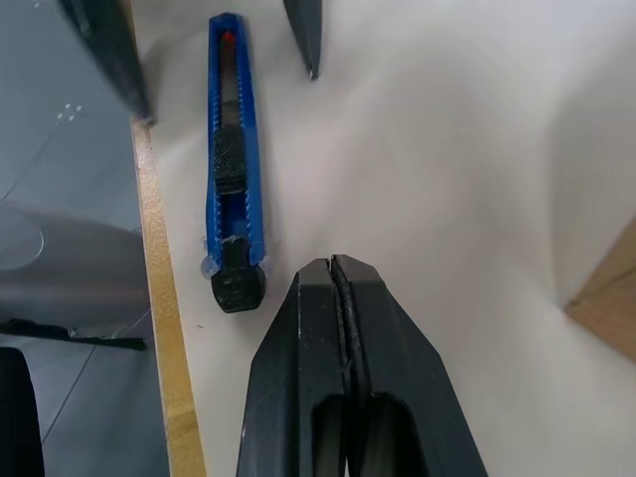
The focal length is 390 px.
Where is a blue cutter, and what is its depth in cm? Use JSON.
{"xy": [233, 208], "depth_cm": 10.9}
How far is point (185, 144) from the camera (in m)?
0.139
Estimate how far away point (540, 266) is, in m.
0.104
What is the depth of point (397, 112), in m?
0.131
